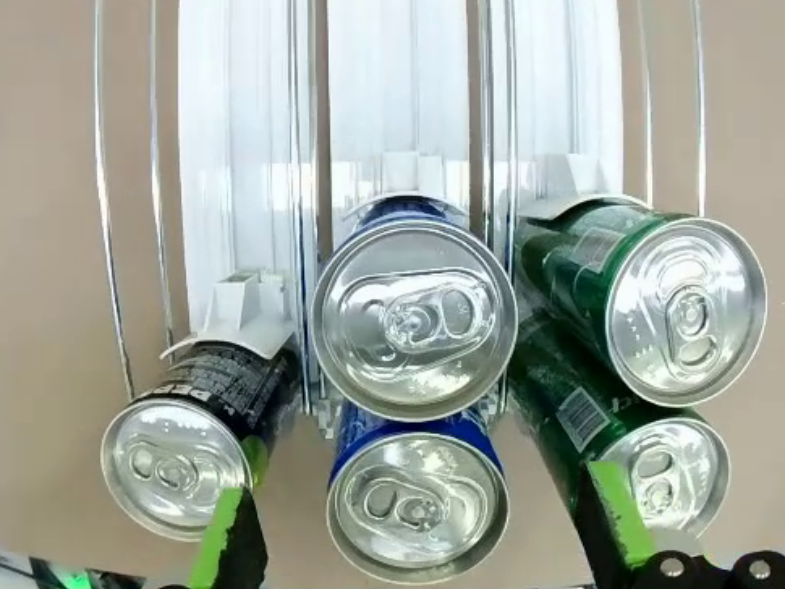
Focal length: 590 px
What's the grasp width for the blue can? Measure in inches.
Approx. 2.0 inches

